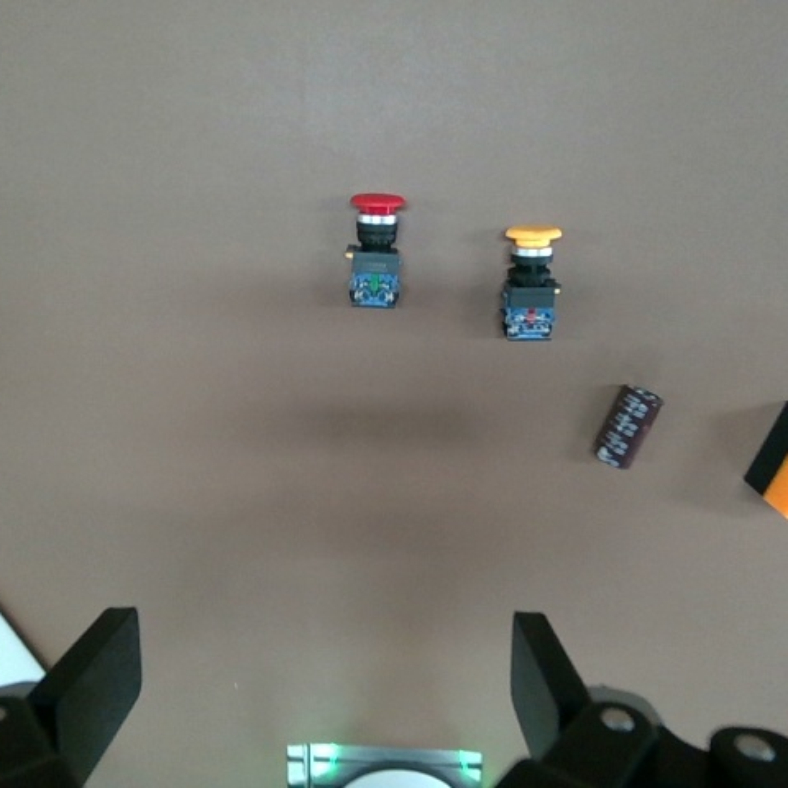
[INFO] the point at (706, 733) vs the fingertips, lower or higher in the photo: Lower.
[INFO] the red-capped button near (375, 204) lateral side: Right.
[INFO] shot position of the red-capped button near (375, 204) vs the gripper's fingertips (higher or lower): Higher.
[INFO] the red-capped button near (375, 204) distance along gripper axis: 29.3cm.
